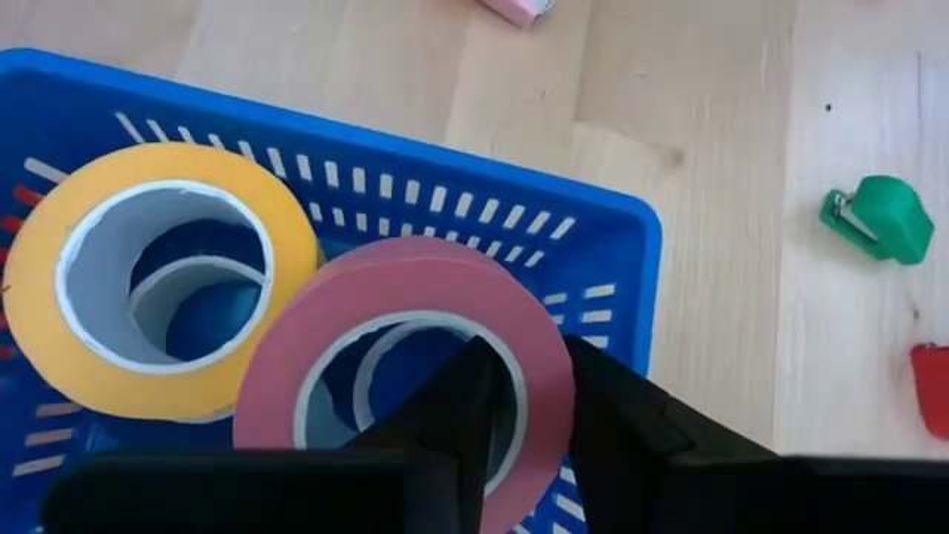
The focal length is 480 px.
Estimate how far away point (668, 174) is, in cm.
19.0
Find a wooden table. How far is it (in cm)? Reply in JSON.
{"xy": [712, 103], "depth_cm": 20.1}
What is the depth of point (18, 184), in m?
0.103
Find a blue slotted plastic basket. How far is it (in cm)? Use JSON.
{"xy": [623, 244], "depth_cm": 12.7}
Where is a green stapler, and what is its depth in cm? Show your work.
Pixel: (883, 220)
Endpoints: (860, 247), (905, 183)
Size in the image = √((905 − 860)² + (247 − 183)²) = 78 px
Real size ≈ 2.9 cm
Depth = focal length × real size ÷ size in the image = 480 × 2.9 ÷ 78 = 17.8 cm
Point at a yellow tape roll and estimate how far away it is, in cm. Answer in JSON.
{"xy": [156, 289], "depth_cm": 12.6}
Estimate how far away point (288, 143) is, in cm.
11.2
